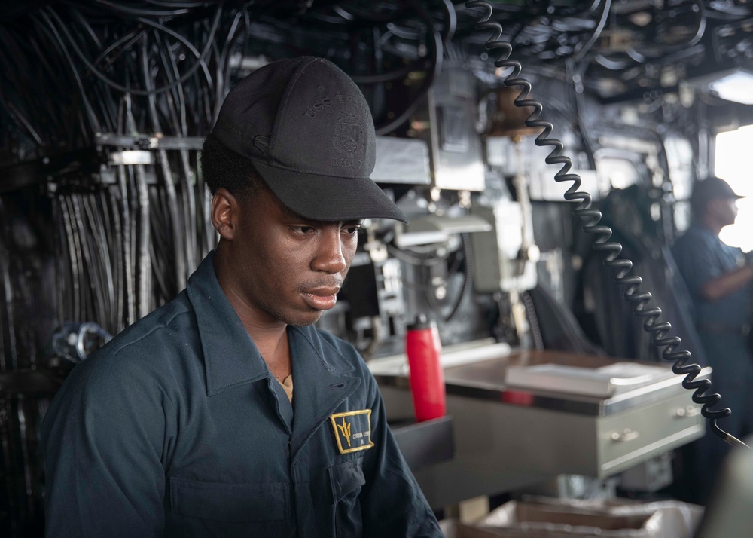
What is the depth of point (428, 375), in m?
2.348
